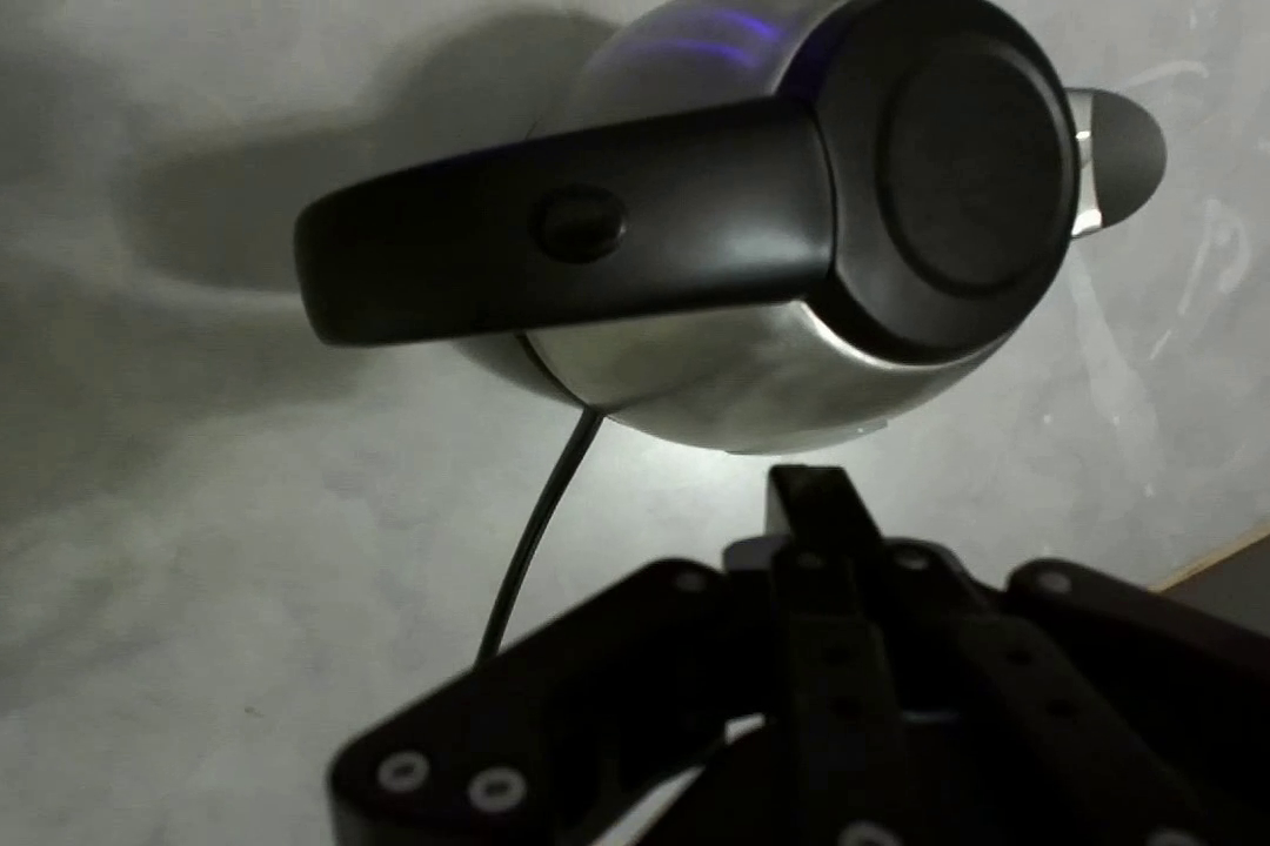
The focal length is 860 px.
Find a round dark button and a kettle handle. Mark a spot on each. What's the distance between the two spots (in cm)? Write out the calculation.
Round dark button: pixel (582, 213), depth ≈ 16.6 cm
Kettle handle: pixel (655, 215), depth ≈ 16.8 cm
Offset across the image ≈ 1.4 cm
Depth offset = 16.8 - 16.6 = 0.2 cm
Straight-line distance = √(offset across the image² + depth offset²) = √(1.4² + 0.2²) = 1.4 cm
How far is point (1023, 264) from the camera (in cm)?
20.1
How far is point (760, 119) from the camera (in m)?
0.174
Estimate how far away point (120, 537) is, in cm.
35.8
